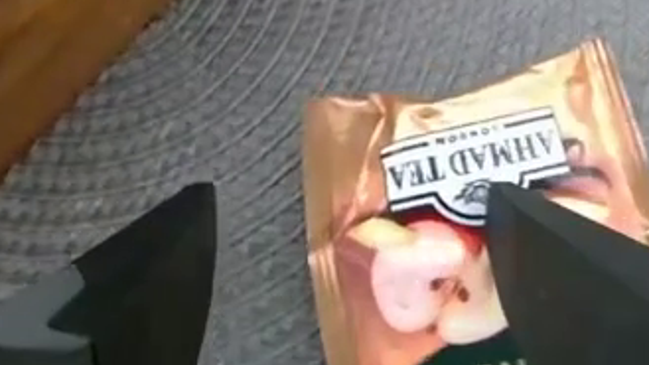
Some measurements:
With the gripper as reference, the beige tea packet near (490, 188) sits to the right.
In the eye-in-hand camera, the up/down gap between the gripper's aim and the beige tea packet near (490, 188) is 0.3 inches up.
